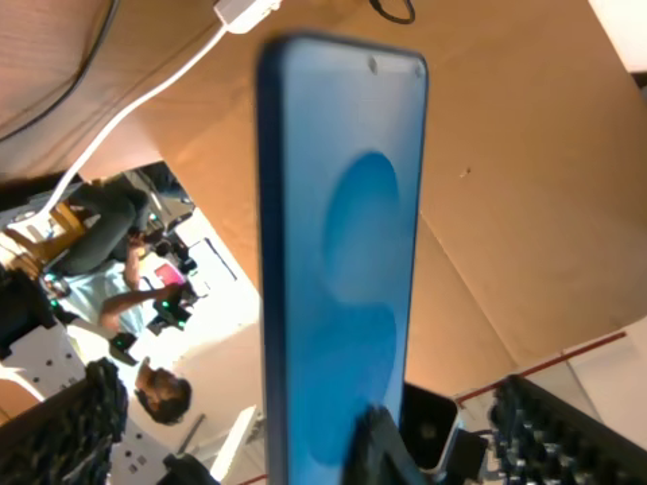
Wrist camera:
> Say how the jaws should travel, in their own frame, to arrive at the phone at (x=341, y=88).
9 mm to the right, then 59 mm up, then 43 mm forward
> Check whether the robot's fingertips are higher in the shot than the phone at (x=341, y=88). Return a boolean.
false
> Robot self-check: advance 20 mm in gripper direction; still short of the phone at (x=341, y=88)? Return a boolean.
true
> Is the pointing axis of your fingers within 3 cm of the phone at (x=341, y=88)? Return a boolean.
false
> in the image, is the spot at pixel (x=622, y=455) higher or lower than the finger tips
lower
